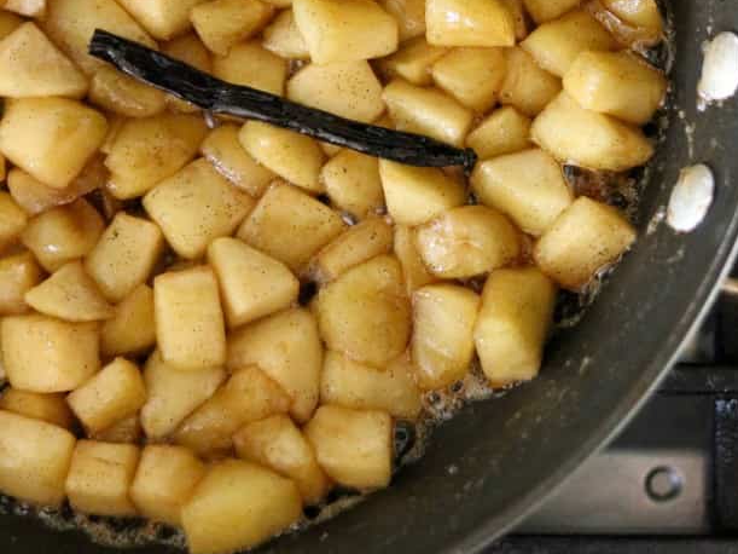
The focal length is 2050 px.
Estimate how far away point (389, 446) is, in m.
0.484
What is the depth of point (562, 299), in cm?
49.8
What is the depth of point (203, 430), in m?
0.489
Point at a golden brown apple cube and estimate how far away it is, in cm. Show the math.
Pixel: (238, 507)
Edges: (184, 527), (297, 488)
Apparent size = sqrt((297 - 184)**2 + (527 - 488)**2) = 120 px
Physical size ~ 2.8 cm
Distance from the camera = focal length * physical size / apparent size = 2050 * 2.8 / 120 = 47.8 cm
